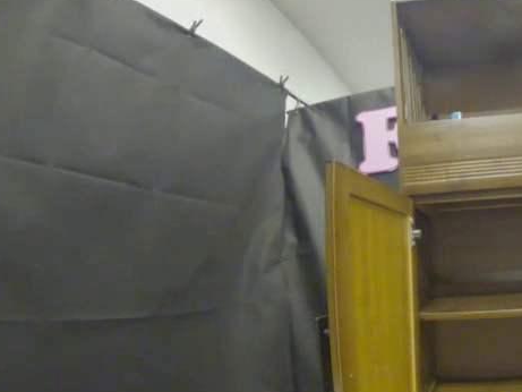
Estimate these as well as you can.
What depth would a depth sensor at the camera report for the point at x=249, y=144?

Approximately 61.0 inches.

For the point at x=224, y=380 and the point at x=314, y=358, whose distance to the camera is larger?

The point at x=314, y=358 lies farther out.

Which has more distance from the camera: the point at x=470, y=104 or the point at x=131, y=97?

That's the point at x=131, y=97.

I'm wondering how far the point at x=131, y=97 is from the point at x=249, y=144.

Just about 23.6 inches.

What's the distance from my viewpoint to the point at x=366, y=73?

Close to 124.0 inches.

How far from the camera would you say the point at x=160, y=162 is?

Looks like 45.8 inches.

